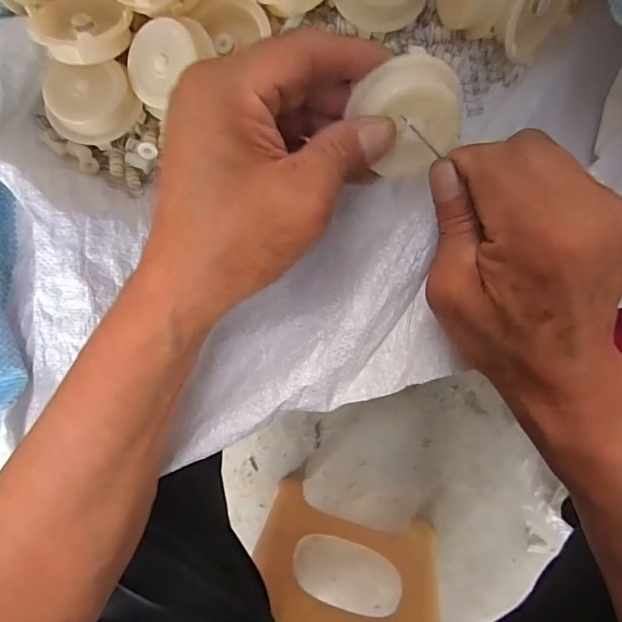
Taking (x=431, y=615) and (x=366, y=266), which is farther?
(x=431, y=615)

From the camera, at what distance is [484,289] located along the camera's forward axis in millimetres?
196

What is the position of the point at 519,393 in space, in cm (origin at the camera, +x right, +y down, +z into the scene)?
(10.2, 4.0, 22.1)

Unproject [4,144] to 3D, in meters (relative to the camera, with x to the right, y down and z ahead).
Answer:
(-0.184, -0.100, 0.272)

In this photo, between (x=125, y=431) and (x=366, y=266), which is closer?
(x=125, y=431)

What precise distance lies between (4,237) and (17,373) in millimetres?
95

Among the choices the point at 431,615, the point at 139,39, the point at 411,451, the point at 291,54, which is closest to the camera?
the point at 291,54

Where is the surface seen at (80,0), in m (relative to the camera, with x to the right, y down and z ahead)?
(-0.143, -0.193, 0.280)

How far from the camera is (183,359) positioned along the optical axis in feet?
0.693

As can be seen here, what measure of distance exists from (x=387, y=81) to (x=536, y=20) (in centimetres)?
13.7

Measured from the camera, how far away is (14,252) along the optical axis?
0.317m

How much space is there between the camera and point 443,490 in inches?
37.50

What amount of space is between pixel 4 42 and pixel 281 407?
271 mm

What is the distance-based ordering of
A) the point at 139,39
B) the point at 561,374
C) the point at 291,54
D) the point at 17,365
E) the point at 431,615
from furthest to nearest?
1. the point at 431,615
2. the point at 17,365
3. the point at 139,39
4. the point at 561,374
5. the point at 291,54

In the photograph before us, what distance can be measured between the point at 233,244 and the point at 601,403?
184 mm

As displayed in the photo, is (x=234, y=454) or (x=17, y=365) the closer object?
(x=17, y=365)

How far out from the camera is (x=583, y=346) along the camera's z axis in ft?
0.669

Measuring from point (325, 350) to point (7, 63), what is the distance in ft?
0.843

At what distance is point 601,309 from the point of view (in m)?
0.199

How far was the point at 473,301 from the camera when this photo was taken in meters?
0.198

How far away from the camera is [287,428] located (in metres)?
1.012

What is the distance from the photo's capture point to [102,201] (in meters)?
0.279

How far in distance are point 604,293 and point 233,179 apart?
16.2cm
